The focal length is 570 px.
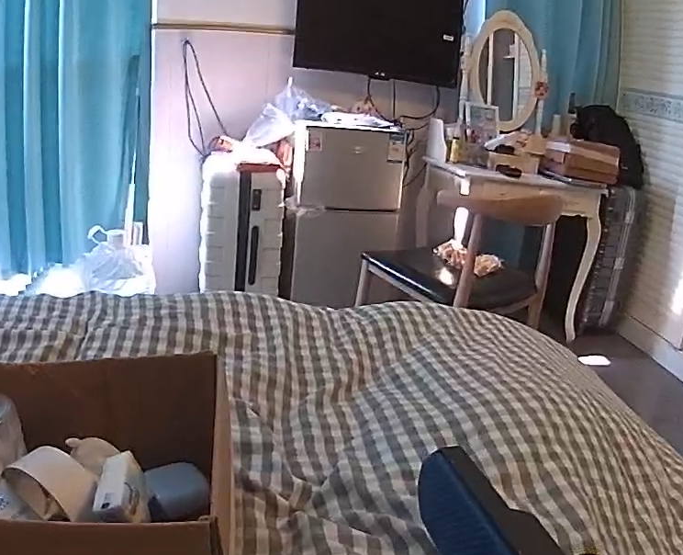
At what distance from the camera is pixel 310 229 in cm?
205.4

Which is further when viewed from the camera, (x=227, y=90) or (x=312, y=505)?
(x=227, y=90)

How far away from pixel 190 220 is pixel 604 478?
2.125 m

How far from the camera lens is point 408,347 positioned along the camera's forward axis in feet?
2.253

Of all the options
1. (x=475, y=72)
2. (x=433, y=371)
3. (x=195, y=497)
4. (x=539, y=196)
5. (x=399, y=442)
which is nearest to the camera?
(x=195, y=497)

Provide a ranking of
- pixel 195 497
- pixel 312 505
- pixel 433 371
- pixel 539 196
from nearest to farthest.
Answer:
pixel 195 497 → pixel 312 505 → pixel 433 371 → pixel 539 196

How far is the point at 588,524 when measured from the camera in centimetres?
35.3

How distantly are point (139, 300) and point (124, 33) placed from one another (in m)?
1.854

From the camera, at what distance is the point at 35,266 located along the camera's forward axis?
2242 millimetres

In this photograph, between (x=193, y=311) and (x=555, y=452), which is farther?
(x=193, y=311)

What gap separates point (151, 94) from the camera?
213.5 cm

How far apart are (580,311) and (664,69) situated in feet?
4.031

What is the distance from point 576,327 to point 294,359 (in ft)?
7.413

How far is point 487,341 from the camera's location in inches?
27.52

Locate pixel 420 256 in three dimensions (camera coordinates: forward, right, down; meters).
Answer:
(1.909, 0.271, -0.069)

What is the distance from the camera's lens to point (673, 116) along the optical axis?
2267 mm

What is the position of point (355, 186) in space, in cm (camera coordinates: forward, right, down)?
(206.9, 5.8, -33.2)

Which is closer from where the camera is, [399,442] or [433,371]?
[399,442]

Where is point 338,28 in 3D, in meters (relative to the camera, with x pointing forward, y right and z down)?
(2.149, 0.027, -1.002)

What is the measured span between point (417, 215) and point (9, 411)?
7.265ft

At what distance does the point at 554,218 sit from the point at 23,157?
2038mm

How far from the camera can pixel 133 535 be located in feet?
0.716

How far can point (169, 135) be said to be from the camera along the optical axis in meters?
2.205
